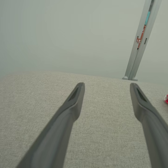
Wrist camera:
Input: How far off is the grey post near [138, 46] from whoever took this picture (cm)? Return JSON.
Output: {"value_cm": 62.2}
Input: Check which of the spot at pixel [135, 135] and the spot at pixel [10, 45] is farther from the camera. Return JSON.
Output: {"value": "spot at pixel [10, 45]"}
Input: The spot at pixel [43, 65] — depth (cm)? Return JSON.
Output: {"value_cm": 76.5}
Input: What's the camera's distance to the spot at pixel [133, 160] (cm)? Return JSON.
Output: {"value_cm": 18.1}
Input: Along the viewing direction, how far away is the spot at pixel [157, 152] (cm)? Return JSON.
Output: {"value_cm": 5.2}
